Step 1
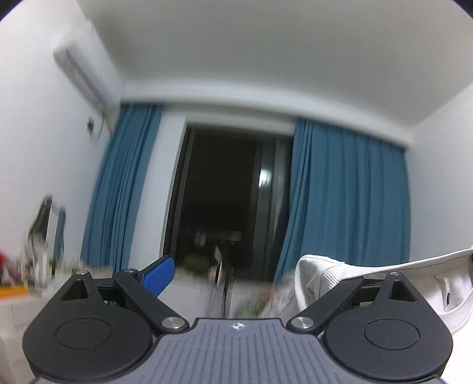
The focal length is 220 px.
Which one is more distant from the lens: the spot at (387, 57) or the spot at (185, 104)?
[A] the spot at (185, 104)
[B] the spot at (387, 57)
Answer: A
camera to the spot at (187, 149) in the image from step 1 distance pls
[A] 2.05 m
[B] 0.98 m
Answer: A
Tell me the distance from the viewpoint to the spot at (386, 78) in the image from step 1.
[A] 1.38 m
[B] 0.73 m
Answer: A
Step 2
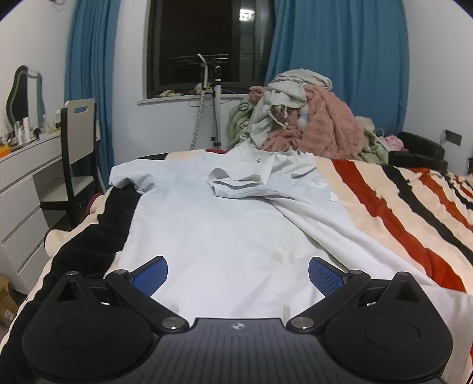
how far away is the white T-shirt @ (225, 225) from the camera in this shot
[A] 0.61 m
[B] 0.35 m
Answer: B
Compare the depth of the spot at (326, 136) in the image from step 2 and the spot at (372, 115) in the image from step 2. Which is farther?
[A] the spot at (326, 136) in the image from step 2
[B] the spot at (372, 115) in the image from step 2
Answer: B
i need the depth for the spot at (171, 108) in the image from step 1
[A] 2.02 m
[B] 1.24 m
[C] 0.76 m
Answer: A
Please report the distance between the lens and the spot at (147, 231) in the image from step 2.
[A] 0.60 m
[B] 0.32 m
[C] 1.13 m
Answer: B
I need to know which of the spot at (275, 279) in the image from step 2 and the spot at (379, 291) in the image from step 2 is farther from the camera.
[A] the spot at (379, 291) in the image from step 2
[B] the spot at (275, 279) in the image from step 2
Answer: B
